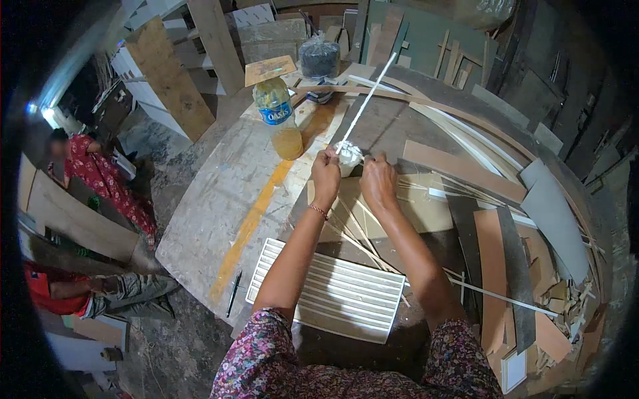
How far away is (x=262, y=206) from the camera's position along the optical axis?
0.58m

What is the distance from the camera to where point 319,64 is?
75.6cm

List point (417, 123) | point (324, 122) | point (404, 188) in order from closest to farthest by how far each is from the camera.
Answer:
point (404, 188), point (417, 123), point (324, 122)

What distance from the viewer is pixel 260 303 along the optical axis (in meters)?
0.29

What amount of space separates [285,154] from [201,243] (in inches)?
15.26

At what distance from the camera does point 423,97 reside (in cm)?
64.9

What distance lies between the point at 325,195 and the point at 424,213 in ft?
0.90

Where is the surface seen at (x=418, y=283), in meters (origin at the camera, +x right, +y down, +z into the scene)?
(0.146, 0.129, 0.303)

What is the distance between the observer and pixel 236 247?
0.53 metres

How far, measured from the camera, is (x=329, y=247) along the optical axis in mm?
468

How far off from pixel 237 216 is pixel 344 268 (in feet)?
1.16

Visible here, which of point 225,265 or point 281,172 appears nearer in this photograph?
point 225,265

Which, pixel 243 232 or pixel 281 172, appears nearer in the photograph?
pixel 243 232

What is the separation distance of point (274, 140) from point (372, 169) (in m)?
0.35

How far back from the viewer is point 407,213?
488 millimetres

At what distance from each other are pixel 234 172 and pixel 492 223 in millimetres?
783

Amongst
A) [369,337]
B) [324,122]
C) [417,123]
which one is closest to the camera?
[369,337]

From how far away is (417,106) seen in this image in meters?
0.63

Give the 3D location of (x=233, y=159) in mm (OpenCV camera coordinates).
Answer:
(-345, -166, 652)

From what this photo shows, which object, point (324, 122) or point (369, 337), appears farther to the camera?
point (324, 122)

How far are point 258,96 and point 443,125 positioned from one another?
0.60m

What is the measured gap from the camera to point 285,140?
55.2 cm

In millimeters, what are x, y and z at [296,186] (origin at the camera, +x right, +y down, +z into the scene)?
(-101, -60, 598)
